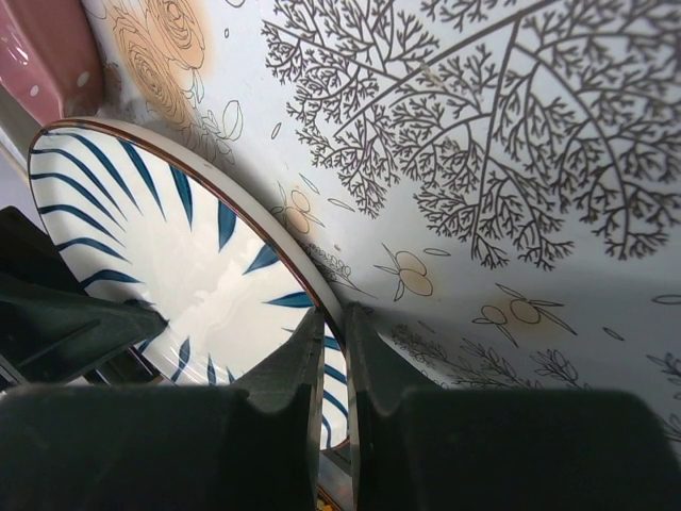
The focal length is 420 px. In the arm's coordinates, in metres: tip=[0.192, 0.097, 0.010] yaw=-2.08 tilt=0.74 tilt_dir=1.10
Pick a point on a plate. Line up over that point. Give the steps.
Plate: at (150, 226)
Spot straight below the gripper: (336, 314)
Gap right in the image ≈ -0.104 m
Gap up in the image ≈ -0.016 m, ignoring height (the point only appears above the landing spot because of the viewpoint)
Image right, in the arm's axes = (cos(yaw), sin(yaw)) = (cos(-2.08), sin(-2.08)) = (-0.487, -0.873)
Image up, in the arm's axes = (-sin(yaw), cos(yaw)) = (0.873, -0.487)
Move = gap right · image right + gap up · image up = -0.104 · (-0.487, -0.873) + (-0.016) · (0.873, -0.487) = (0.037, 0.099) m
New position = tip + move = (0.192, 0.097) + (0.037, 0.099) = (0.229, 0.196) m
Distance to move = √(0.037² + 0.099²) = 0.106 m
Already lined up (within 0.02 m)? 0.106 ≥ 0.02, so no
